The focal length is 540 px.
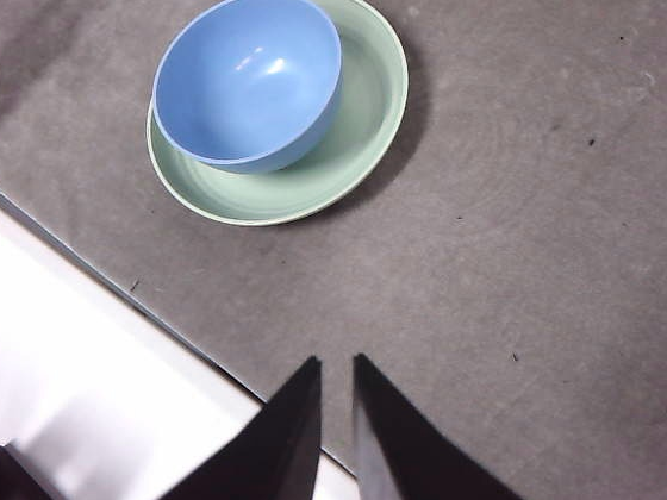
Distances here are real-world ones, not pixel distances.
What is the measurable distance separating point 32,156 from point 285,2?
0.26 meters

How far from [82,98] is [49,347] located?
0.22 m

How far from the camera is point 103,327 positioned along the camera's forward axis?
15.34 inches

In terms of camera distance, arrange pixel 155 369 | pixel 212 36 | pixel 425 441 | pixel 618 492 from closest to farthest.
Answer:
pixel 425 441, pixel 618 492, pixel 155 369, pixel 212 36

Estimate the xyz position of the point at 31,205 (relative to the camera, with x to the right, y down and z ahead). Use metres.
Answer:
(-0.248, -0.037, 0.444)

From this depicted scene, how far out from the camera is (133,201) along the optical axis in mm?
421

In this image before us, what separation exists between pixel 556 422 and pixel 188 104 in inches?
12.57

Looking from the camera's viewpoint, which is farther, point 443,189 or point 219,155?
point 219,155

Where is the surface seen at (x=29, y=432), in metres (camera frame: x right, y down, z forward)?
(-0.211, 0.127, 0.376)

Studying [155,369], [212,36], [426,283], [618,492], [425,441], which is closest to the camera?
[425,441]

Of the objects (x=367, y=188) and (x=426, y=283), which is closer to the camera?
(x=426, y=283)

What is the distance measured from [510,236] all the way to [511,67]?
127 millimetres

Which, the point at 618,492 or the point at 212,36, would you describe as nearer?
the point at 618,492

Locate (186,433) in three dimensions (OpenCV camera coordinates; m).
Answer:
(-0.095, 0.119, 0.348)

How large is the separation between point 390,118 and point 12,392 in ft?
1.10

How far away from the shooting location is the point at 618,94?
0.35 meters

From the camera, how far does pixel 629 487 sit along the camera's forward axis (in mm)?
281

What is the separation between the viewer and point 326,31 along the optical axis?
363 mm

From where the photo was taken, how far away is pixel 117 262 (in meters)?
0.41

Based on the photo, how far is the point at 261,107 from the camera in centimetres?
40.8

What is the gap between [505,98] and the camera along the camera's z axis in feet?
1.21

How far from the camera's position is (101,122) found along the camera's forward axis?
456 mm

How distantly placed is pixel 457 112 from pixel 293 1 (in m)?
0.14
